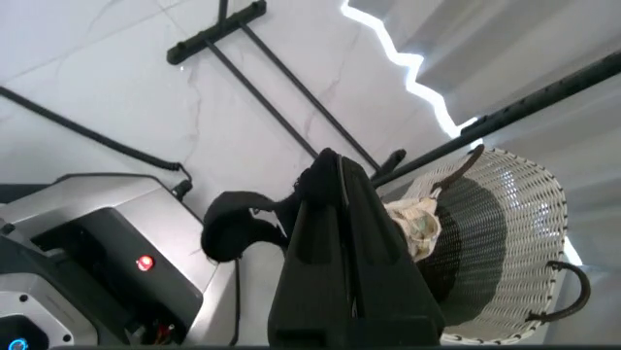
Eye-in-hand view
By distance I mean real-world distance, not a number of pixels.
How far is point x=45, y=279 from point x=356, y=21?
Approx. 125.9 centimetres.
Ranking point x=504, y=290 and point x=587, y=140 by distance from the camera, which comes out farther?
Point x=587, y=140.
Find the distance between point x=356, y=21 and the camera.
Approx. 125.0 centimetres.
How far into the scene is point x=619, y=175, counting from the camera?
Approx. 99.7 centimetres.
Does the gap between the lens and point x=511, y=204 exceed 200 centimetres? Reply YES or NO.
NO.
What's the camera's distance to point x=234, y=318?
Approx. 63.8 centimetres.
